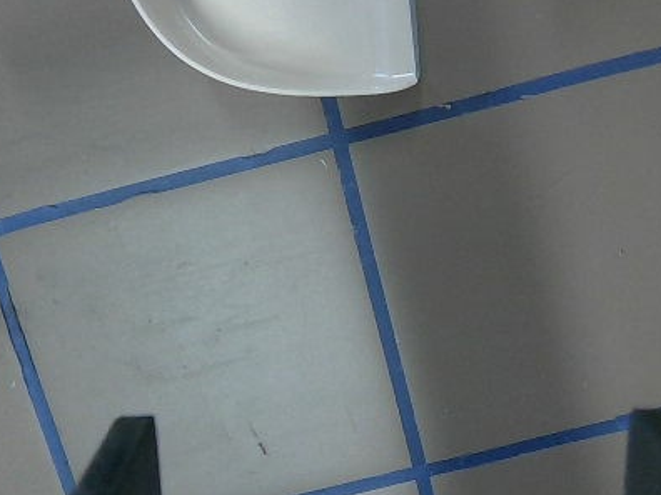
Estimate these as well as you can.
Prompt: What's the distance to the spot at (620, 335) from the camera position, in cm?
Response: 51.7 cm

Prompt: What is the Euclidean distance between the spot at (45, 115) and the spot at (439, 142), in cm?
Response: 24.8 cm

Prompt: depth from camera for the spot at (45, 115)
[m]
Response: 0.489 m

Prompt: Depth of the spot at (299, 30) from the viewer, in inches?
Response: 18.6 in

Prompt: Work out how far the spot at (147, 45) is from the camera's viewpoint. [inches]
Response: 18.9 in

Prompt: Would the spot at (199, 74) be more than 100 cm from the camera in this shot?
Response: no

